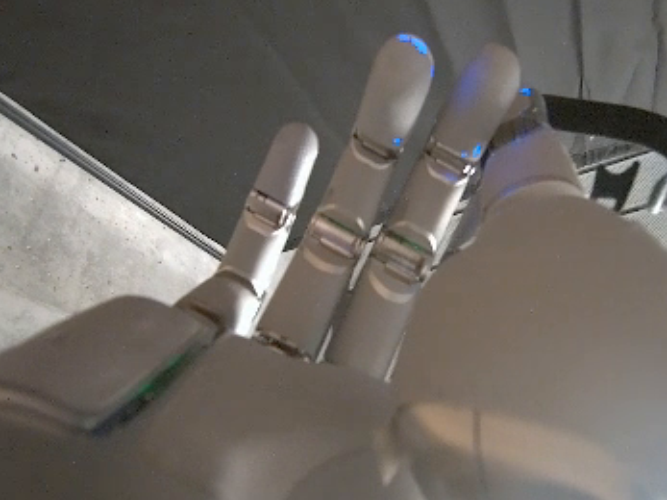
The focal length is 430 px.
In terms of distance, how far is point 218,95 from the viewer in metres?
0.656

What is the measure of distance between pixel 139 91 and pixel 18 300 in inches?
13.68

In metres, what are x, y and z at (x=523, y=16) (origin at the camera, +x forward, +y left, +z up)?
(0.527, -0.242, 0.271)

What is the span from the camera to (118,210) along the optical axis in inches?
34.87

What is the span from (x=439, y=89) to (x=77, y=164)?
2.046 feet

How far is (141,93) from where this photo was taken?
0.665 meters

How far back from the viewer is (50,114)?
71.3cm

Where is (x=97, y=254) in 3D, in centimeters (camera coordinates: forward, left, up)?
(83.4, 42.7, -1.0)

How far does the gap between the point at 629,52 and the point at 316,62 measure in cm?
42.4

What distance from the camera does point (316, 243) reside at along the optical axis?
4.69 inches

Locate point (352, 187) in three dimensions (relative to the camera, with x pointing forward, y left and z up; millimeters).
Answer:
(119, -6, 16)

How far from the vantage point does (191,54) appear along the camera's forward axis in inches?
23.99

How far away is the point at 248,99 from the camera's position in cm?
65.7

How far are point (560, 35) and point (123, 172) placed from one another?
723 millimetres

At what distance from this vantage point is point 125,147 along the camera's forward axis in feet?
2.479

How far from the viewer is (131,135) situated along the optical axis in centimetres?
73.4

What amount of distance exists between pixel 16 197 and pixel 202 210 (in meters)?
0.281

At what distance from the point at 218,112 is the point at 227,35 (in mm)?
124
